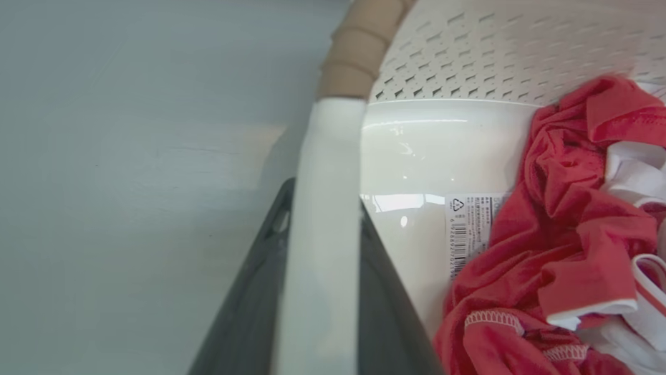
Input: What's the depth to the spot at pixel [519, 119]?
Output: 21.8 centimetres
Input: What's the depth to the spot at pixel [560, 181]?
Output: 19.5 centimetres
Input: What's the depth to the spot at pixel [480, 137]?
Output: 21.3 centimetres
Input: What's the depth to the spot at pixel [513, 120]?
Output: 21.7 centimetres
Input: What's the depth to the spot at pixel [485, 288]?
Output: 18.6 centimetres
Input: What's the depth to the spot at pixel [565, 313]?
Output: 15.8 centimetres
